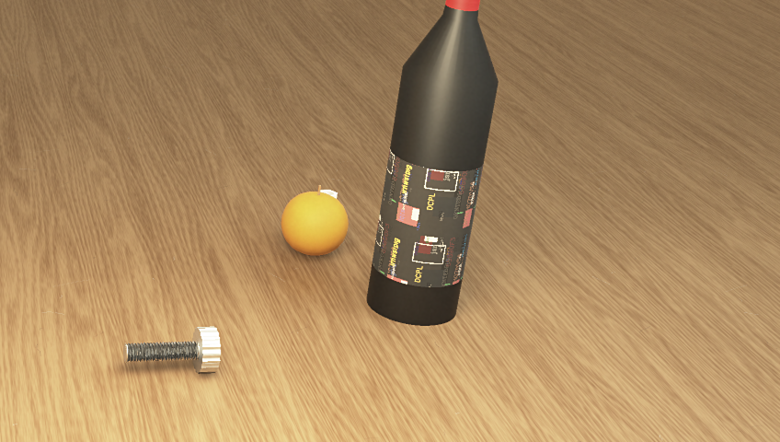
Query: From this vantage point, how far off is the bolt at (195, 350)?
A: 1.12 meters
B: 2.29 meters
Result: A
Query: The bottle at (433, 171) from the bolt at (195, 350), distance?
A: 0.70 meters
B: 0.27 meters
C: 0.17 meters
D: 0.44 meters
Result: B
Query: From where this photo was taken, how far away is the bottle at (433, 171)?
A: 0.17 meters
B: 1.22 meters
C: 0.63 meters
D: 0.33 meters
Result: B
